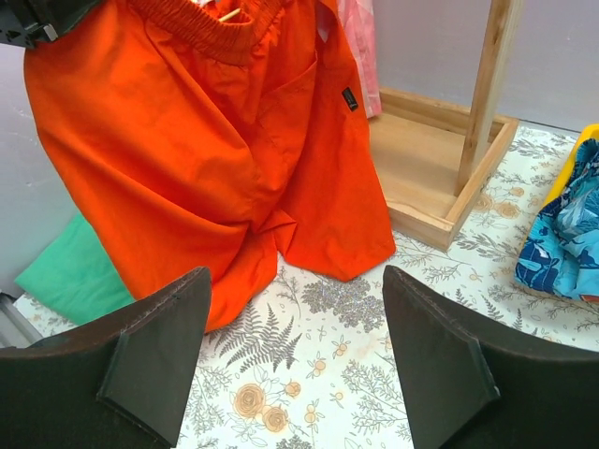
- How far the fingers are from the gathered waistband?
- approximately 297 mm
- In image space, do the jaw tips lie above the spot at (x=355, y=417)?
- yes
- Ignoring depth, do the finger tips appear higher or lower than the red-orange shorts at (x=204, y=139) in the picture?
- lower
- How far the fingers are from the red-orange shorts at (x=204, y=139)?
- approximately 285 mm
